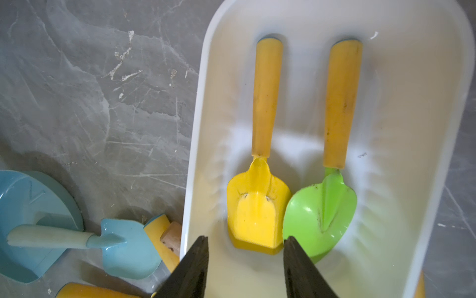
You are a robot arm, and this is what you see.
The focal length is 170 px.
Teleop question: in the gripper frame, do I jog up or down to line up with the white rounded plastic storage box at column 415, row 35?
up
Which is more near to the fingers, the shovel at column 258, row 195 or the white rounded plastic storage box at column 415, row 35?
shovel
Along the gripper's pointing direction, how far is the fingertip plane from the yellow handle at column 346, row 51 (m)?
0.098
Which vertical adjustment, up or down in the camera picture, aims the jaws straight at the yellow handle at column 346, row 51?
up
